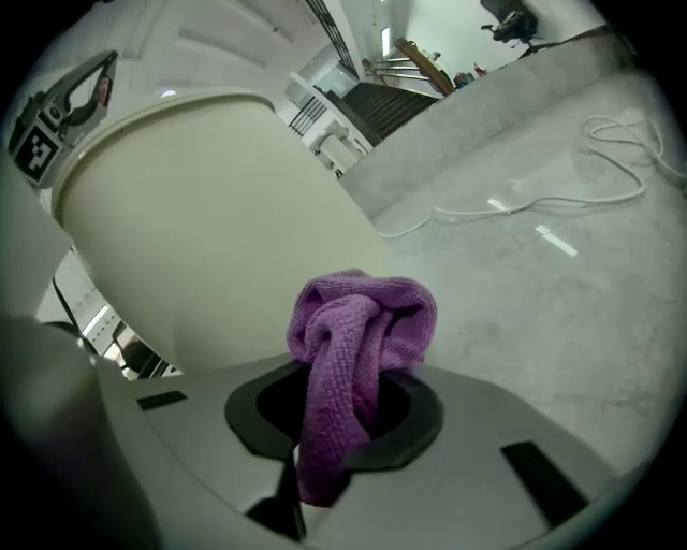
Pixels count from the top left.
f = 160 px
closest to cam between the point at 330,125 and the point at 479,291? the point at 479,291
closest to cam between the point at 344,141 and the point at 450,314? the point at 450,314
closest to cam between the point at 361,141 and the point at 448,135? the point at 448,135
